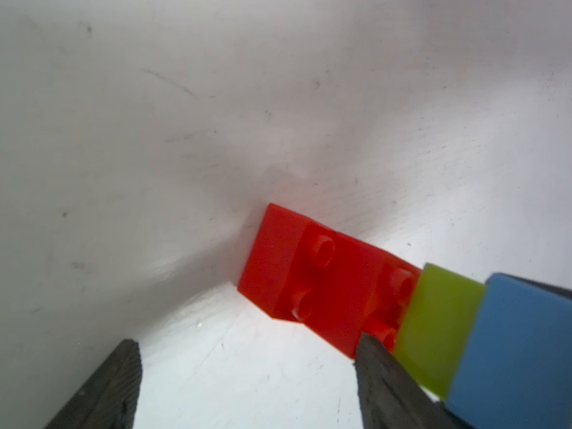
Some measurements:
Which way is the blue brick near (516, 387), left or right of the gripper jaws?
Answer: right
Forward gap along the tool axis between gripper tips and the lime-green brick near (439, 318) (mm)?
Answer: about 5mm
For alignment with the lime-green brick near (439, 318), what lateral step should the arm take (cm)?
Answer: 5.6cm right
